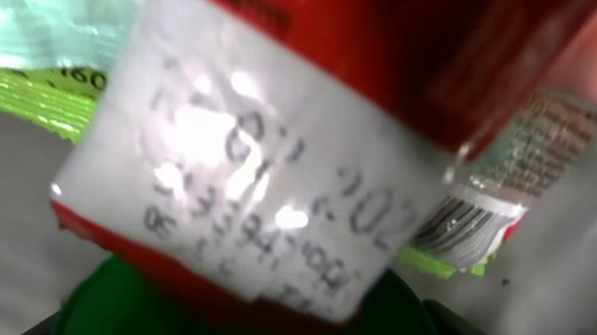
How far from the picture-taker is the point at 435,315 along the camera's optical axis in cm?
8.7

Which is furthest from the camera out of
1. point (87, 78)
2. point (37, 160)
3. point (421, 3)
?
point (37, 160)

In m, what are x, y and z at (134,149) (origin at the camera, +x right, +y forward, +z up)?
(-0.014, 0.034, 0.002)

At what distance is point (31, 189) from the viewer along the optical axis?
0.302 ft

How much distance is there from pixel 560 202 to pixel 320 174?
10.6 cm

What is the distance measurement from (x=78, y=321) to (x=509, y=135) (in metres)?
0.086

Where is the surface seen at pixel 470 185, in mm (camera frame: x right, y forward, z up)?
(32, 80, -4)

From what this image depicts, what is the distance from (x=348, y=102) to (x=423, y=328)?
68mm

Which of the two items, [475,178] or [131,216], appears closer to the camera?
[131,216]

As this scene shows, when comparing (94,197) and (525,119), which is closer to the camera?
(94,197)

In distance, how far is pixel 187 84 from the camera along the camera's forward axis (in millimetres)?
31

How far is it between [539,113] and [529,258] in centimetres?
6.0

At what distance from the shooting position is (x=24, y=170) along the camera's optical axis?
0.296 ft

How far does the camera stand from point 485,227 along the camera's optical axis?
0.089 m

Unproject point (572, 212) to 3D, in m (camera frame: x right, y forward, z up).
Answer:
(0.072, 0.115, -0.012)

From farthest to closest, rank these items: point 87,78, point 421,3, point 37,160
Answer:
point 37,160 > point 87,78 > point 421,3

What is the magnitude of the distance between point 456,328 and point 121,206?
0.227ft

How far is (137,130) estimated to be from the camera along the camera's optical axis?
33 millimetres

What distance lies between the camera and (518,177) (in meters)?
0.083

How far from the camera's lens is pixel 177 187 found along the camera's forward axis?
0.034 m

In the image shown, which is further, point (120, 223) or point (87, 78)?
point (87, 78)

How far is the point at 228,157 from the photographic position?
0.104 ft

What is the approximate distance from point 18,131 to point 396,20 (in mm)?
91
